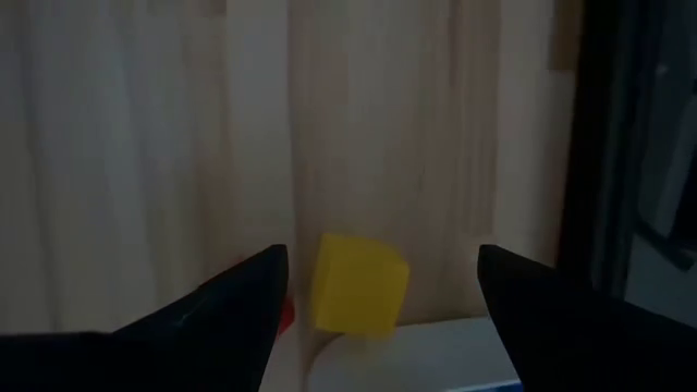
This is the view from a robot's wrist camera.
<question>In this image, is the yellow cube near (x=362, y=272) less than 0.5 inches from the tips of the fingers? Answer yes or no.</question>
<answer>no</answer>
